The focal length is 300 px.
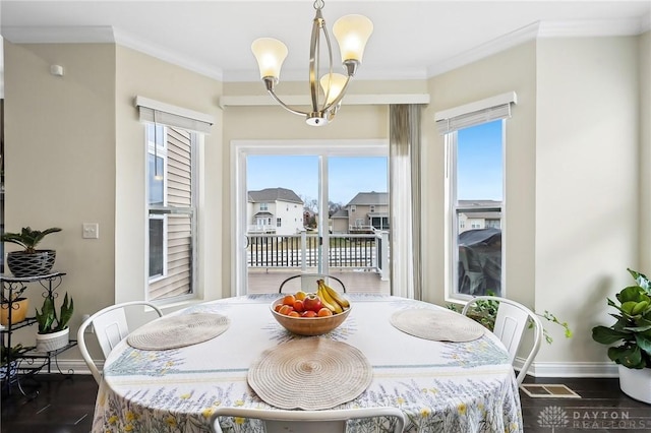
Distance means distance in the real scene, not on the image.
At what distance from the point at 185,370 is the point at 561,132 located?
2835 millimetres

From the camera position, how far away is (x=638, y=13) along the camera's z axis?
2.15m

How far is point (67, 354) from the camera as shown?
2.39 m

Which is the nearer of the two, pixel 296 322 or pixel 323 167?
pixel 296 322

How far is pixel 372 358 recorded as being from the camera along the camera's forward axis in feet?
3.78

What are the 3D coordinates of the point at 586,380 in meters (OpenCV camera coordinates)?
(1.96, 1.24, 2.27)

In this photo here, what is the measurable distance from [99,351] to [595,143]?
415cm

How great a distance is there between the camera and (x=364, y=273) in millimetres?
3164

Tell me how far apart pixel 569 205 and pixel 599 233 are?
0.98 feet

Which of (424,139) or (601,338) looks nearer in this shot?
(601,338)

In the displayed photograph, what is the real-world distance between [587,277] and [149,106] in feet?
12.1

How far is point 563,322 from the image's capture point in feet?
7.58

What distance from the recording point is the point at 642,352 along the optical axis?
1.99m

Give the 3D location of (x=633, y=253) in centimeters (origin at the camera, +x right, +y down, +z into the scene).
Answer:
(231, 28, 227)

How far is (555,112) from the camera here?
2.28 meters

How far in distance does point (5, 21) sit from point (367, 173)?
308 cm

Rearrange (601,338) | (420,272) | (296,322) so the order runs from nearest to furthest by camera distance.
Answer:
(296,322) < (601,338) < (420,272)

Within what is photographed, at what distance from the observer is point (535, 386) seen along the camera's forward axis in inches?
86.4

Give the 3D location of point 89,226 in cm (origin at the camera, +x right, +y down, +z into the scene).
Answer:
(-185, 8, 236)

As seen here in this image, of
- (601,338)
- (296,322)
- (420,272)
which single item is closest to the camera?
(296,322)

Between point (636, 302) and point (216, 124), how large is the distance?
11.8 feet

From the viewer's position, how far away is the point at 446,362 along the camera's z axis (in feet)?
3.69

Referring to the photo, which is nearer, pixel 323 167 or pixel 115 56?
pixel 115 56
